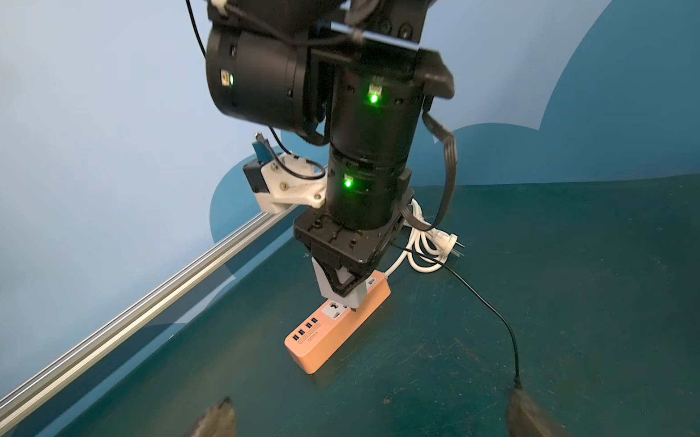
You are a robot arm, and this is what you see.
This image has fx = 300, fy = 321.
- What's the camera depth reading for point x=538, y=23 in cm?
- 45.0 cm
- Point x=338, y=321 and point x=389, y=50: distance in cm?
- 29.1 cm
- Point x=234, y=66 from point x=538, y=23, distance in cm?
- 50.0 cm
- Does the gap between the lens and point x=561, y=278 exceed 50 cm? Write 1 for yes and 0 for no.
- 0
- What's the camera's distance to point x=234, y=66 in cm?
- 15.9 cm
